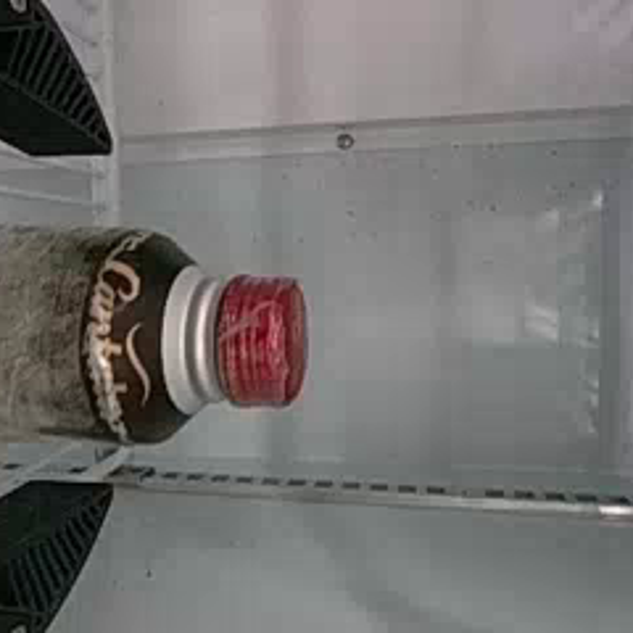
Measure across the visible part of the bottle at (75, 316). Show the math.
Real size ≈ 5.8 cm
Endpoints: (73, 435), (78, 230)
Size in pixels = sqrt((78 - 73)^2 + (435 - 230)^2) = 205 px
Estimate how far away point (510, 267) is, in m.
0.29
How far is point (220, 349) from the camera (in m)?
0.15
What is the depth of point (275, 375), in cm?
15.4
